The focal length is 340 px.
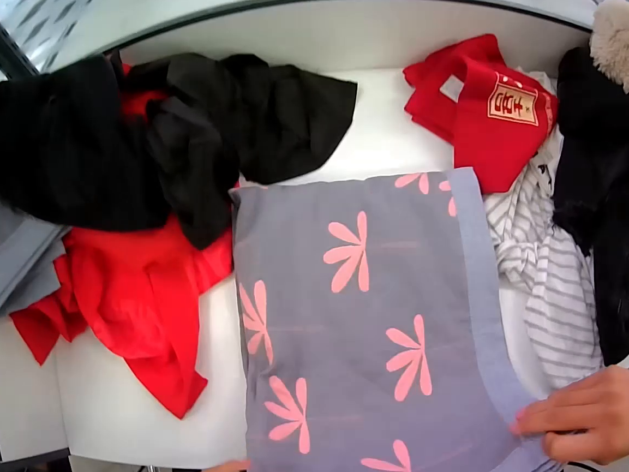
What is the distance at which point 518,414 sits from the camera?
20.3cm

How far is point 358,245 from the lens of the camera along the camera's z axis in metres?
0.342

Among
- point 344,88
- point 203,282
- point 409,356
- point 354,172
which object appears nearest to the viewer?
point 409,356

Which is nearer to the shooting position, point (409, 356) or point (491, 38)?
point (409, 356)

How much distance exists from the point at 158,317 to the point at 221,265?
90mm

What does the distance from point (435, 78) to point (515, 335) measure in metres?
0.337

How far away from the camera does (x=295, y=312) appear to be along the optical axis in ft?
1.055

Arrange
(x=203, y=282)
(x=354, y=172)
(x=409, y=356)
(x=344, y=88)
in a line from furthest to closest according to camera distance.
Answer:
1. (x=344, y=88)
2. (x=354, y=172)
3. (x=203, y=282)
4. (x=409, y=356)

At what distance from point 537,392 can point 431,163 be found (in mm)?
299

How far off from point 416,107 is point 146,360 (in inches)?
17.64

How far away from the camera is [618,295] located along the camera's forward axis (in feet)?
0.780

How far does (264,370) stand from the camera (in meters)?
0.295

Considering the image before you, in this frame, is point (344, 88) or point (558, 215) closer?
point (558, 215)

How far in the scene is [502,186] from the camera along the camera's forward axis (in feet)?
1.125

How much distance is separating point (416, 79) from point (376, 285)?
11.31 inches

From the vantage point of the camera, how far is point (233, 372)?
32.1 centimetres

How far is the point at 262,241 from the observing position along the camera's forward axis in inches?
13.18

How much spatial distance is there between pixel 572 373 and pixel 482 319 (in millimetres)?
141

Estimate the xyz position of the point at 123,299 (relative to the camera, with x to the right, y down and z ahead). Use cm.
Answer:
(-20.9, 6.4, 31.8)

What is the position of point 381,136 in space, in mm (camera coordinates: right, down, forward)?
(83, -126, 407)

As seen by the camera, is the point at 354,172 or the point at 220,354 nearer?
the point at 220,354

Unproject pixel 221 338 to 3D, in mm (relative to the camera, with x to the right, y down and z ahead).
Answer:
(-99, 105, 332)

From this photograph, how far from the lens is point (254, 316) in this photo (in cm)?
31.0
